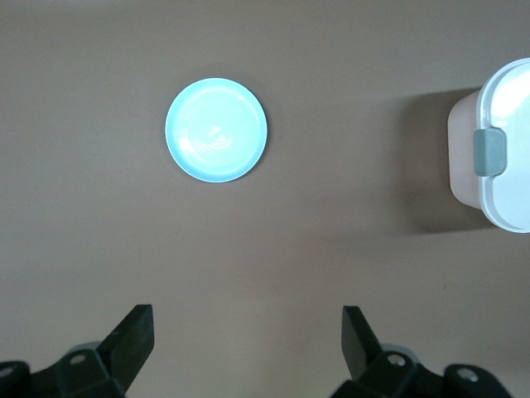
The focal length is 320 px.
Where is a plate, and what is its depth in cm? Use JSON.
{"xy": [216, 123], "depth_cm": 58.9}
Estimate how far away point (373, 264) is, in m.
0.62
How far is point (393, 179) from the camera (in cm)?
59.7
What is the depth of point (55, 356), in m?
0.66
